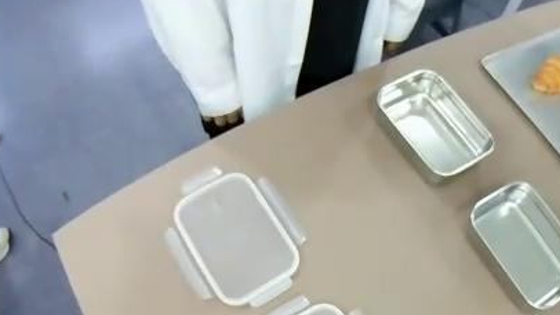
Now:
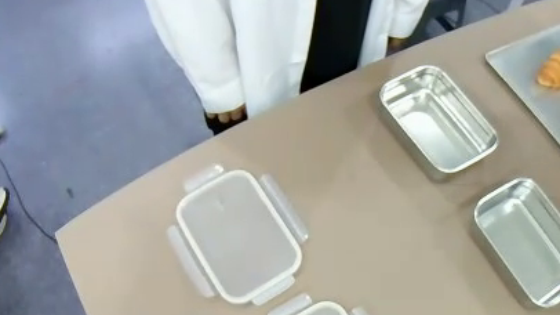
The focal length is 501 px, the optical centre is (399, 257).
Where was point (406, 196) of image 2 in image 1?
[403, 200]
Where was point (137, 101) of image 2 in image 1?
[133, 105]
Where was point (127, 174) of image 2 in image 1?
[123, 178]
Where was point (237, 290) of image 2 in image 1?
[235, 292]
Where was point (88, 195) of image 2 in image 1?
[84, 199]
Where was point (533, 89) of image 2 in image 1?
[528, 93]
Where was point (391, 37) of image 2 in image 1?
[386, 41]
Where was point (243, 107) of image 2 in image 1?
[239, 110]
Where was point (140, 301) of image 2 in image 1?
[137, 303]
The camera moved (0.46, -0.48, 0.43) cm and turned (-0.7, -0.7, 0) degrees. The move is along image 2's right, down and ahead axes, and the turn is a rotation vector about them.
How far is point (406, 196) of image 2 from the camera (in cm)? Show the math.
Same point in image 1: (403, 200)
Lens distortion: small
With the camera's turn undone = (403, 200) rotated by (0.7, 0.7, 0) degrees = (409, 194)
Shift in x = 409 - 406 = 3 px, too small to triangulate
Depth ~ 76.0 cm
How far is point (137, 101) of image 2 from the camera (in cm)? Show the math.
Same point in image 1: (133, 105)
Lens distortion: too large to triangulate
Depth ~ 164.1 cm
